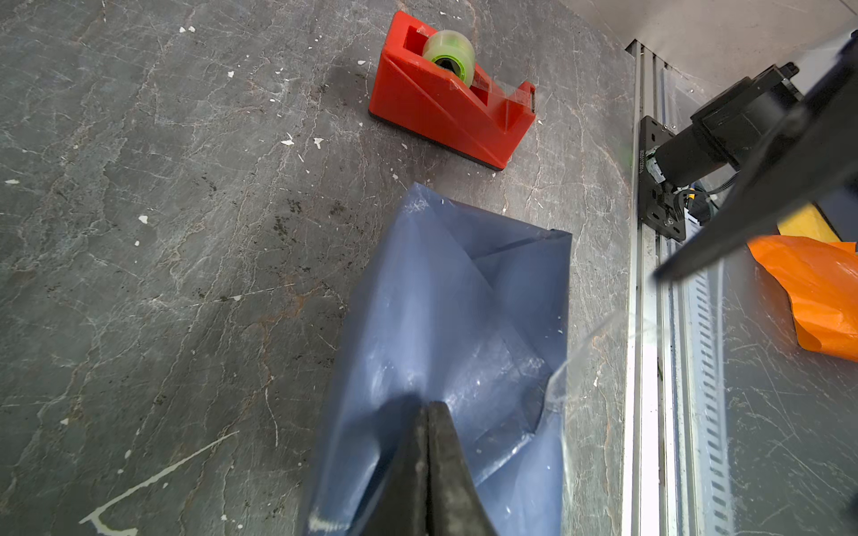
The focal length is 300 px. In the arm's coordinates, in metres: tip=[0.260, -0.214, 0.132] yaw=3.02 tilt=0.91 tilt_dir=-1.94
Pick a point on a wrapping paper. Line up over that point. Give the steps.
Wrapping paper: pixel (445, 297)
Going straight down, the gripper lands at: (371, 408)
Error right in the image ≈ 0.003 m
Error up in the image ≈ 0.038 m
Image right, in the arm's axes = (cos(yaw), sin(yaw)) = (cos(3.02), sin(3.02)) = (-0.993, 0.121)
Image up, in the arm's axes = (-sin(yaw), cos(yaw)) = (-0.121, -0.993)
Move = error right × image right + error up × image up = 0.003 × (-0.993, 0.121) + 0.038 × (-0.121, -0.993) = (-0.008, -0.037) m
New position = tip + move = (0.260, -0.214) + (-0.008, -0.037) = (0.252, -0.251) m
Distance to move = √((-0.008)² + (-0.037)²) = 0.038 m
Already lined up (within 0.02 m)? 0.038 ≥ 0.02, so no
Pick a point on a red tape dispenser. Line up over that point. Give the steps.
Red tape dispenser: pixel (445, 112)
Going straight down, the gripper lands at: (371, 408)
Error right in the image ≈ 0.044 m
Error up in the image ≈ 0.230 m
Image right, in the arm's axes = (cos(yaw), sin(yaw)) = (cos(3.02), sin(3.02)) = (-0.993, 0.121)
Image up, in the arm's axes = (-sin(yaw), cos(yaw)) = (-0.121, -0.993)
Move = error right × image right + error up × image up = 0.044 × (-0.993, 0.121) + 0.230 × (-0.121, -0.993) = (-0.072, -0.223) m
New position = tip + move = (0.260, -0.214) + (-0.072, -0.223) = (0.188, -0.437) m
Distance to move = √((-0.072)² + (-0.223)²) = 0.234 m
Already lined up (within 0.02 m)? 0.234 ≥ 0.02, so no
